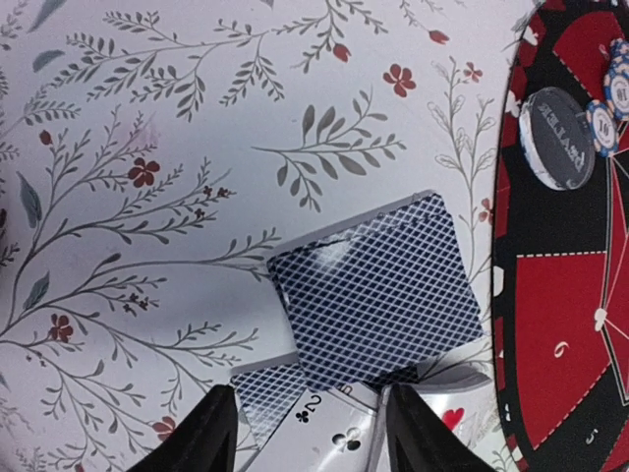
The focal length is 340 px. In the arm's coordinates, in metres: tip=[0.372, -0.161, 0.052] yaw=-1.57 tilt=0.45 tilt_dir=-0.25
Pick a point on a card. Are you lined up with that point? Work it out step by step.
Card: pixel (324, 435)
Going straight down, the gripper lands at: (300, 351)
Offset right in the picture ≈ 0.011 m
Offset up in the picture ≈ -0.048 m
Picture right, in the arm's axes = (cos(yaw), sin(yaw)) = (cos(-1.57), sin(-1.57)) = (0.001, -1.000)
Picture up, in the arm's axes = (-sin(yaw), cos(yaw)) = (1.000, 0.001)
Move = offset right × picture right + offset up × picture up = 0.011 × (0.001, -1.000) + (-0.048) × (1.000, 0.001) = (-0.048, -0.011) m
New position = tip + move = (0.372, -0.161) + (-0.048, -0.011) = (0.324, -0.172) m
Distance to move = √((-0.048)² + (-0.011)²) = 0.049 m
Lined up (within 0.02 m)? 0.049 ≥ 0.02, so no
